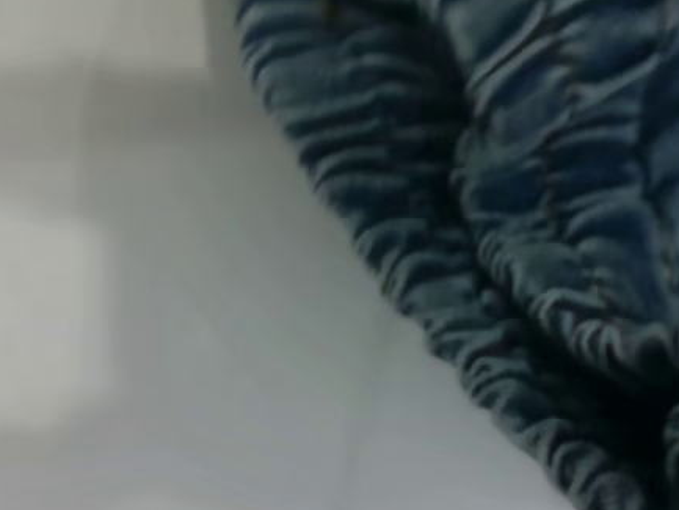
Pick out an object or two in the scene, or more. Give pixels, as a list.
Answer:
- ruffled waistband [562, 309]

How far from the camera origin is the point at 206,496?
0.231 m

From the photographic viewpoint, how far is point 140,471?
0.229m

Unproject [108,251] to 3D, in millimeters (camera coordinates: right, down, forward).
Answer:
(-53, -1, 226)

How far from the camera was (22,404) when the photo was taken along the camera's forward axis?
0.225 metres

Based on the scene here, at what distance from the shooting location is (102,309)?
0.743 ft

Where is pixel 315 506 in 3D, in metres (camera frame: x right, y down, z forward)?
(-0.006, 0.062, 0.236)

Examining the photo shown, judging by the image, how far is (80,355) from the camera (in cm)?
22.6

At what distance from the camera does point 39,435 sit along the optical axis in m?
0.226

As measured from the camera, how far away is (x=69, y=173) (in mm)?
223

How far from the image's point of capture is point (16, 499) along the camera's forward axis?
22.6 cm
